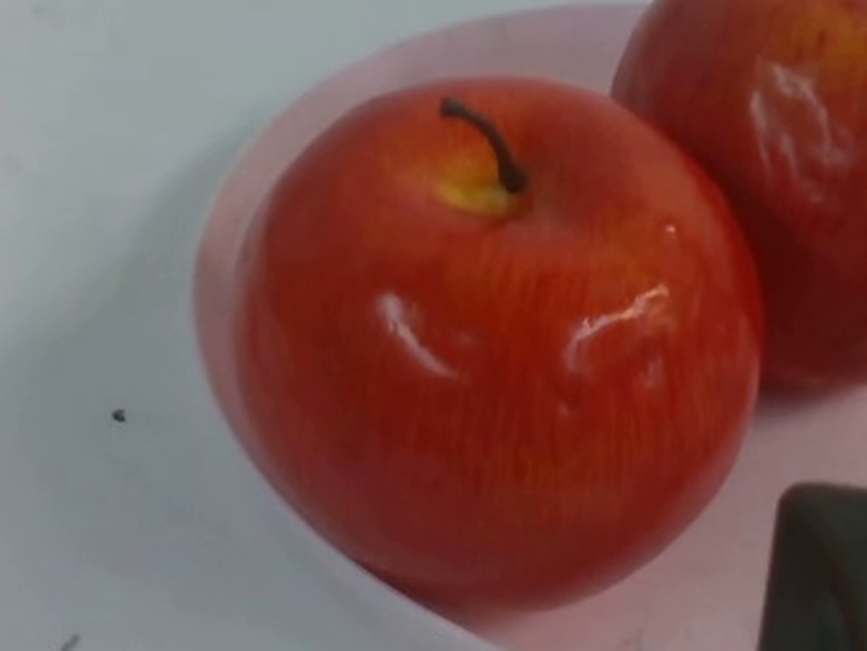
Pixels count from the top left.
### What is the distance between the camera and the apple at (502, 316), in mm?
201

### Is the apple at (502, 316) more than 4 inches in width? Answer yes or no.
no

